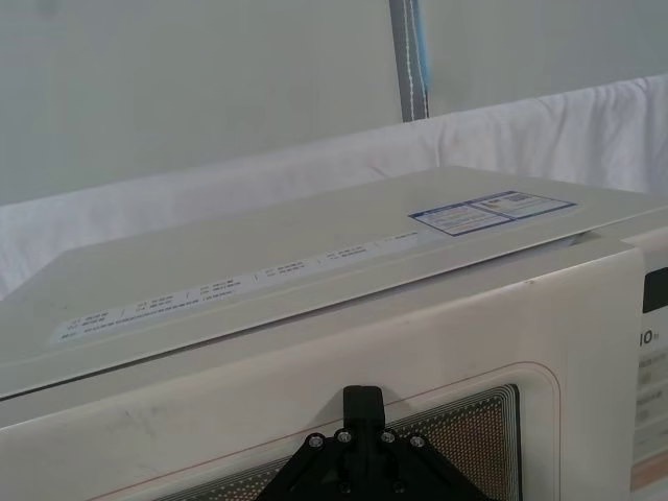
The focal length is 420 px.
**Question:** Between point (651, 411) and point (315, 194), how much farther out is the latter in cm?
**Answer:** 21.5 cm

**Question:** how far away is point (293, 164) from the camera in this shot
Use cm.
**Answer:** 49.4 cm

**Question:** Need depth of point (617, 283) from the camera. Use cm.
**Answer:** 19.6 cm

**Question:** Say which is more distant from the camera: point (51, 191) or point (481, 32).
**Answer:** point (481, 32)

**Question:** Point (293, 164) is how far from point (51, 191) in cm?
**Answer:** 41.5 cm

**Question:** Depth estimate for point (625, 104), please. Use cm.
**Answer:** 62.1 cm

